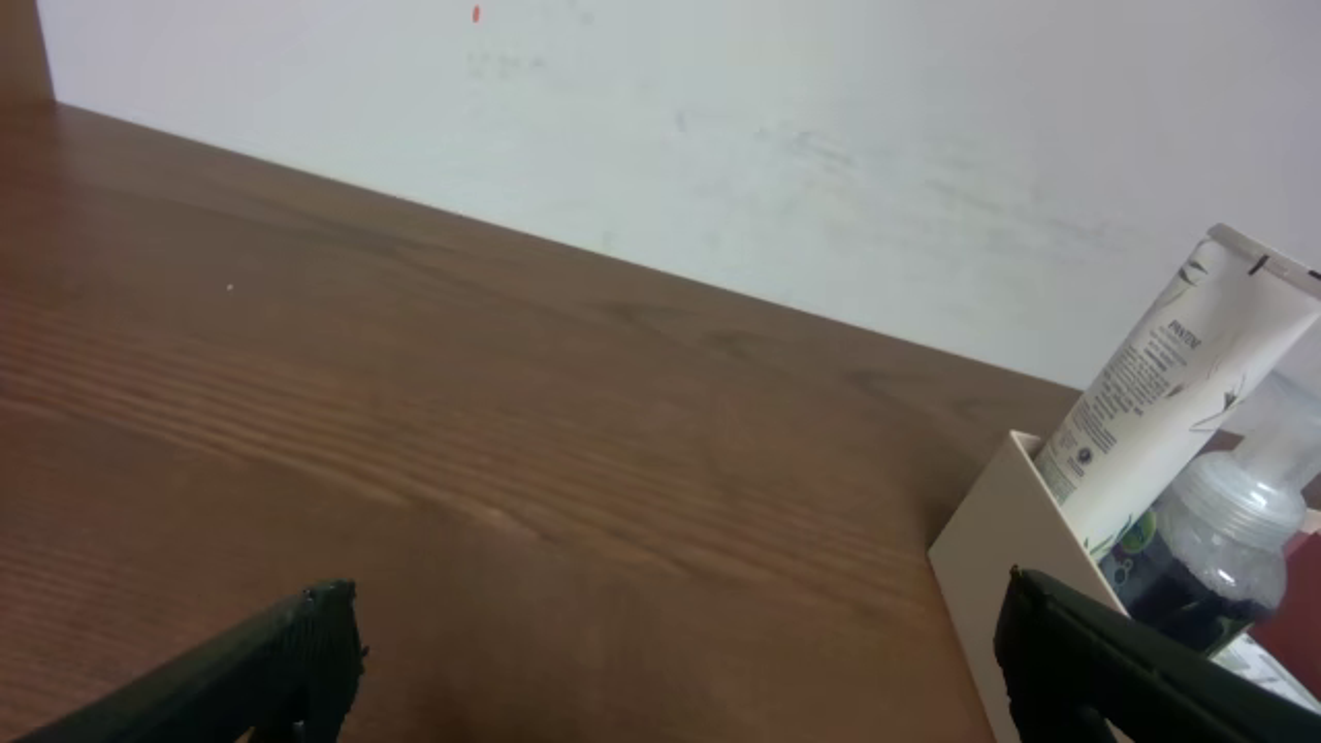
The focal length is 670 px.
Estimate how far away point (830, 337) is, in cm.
59.6
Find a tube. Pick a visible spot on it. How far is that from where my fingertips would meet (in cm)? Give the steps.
Where the fingertips would meet: at (657, 609), depth ≈ 9.5 cm
Tube: at (1235, 308), depth ≈ 26.9 cm
Ahead = object depth - fingertip depth = 26.9 - 9.5 = 17.4 cm
Right of the fingertips ≈ 23.2 cm
Down from the fingertips ≈ -6.0 cm
Distance = √(ahead² + right² + down²) = √(17.4² + 23.2² + (-6.0)²) = 29.6 cm
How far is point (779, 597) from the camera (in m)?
0.33
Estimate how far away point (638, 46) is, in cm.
52.5
